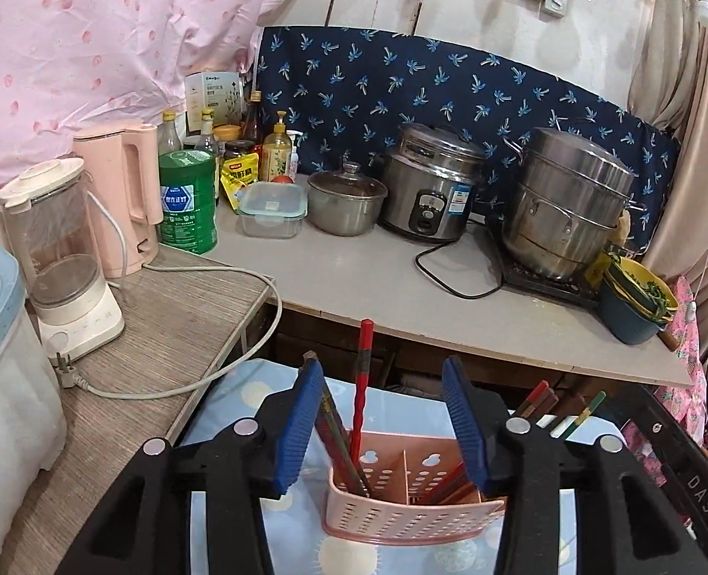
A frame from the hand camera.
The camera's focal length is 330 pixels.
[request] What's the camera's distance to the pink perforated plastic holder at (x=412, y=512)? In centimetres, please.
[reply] The pink perforated plastic holder at (x=412, y=512) sits about 20.1 cm away.
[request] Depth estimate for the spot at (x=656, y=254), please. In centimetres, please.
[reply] Around 72.7 cm.
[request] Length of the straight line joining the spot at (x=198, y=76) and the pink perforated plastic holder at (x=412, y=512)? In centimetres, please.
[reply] Around 98.8 cm.
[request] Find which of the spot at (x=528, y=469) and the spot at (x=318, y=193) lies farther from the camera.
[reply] The spot at (x=318, y=193) is the farther one.
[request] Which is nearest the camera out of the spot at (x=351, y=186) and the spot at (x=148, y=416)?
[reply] The spot at (x=148, y=416), by the look of it.
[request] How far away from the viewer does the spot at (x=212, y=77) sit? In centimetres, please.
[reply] I'd say 70.6 cm.
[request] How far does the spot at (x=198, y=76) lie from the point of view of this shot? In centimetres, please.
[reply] The depth is 66.3 cm.
